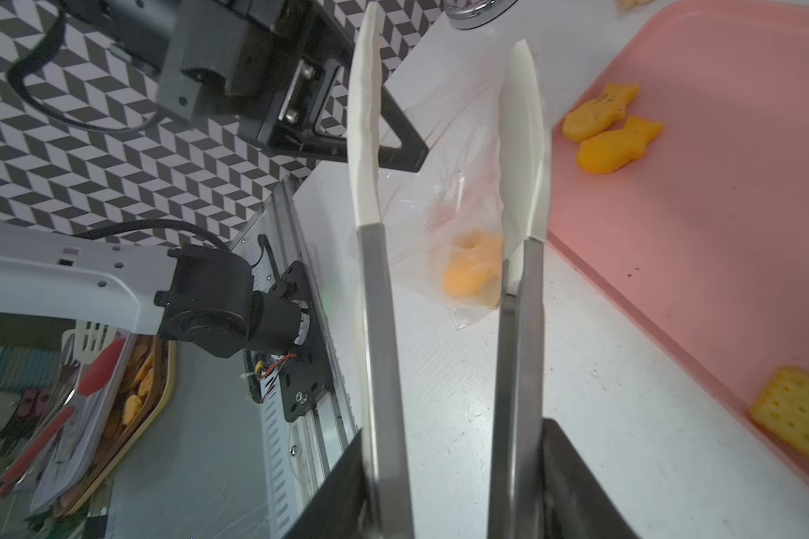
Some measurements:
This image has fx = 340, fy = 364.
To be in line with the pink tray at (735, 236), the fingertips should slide 18.1 centimetres right.
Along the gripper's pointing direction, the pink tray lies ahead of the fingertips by 12.8 centimetres.
